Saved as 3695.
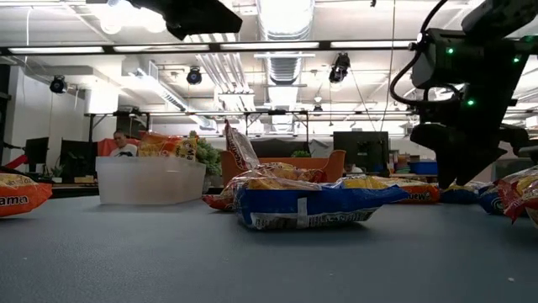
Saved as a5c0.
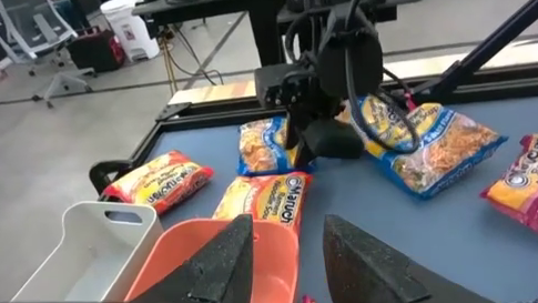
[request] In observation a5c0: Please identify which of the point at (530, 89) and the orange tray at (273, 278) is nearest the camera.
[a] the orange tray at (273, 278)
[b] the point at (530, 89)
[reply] [a] the orange tray at (273, 278)
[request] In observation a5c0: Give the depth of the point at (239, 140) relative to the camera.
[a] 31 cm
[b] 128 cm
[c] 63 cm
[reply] [c] 63 cm
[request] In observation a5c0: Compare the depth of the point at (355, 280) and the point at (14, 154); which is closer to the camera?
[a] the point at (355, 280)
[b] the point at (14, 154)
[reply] [a] the point at (355, 280)
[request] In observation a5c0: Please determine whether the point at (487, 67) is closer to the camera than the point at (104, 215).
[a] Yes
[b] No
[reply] [b] No
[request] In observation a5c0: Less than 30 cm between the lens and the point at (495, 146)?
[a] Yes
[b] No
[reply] [b] No
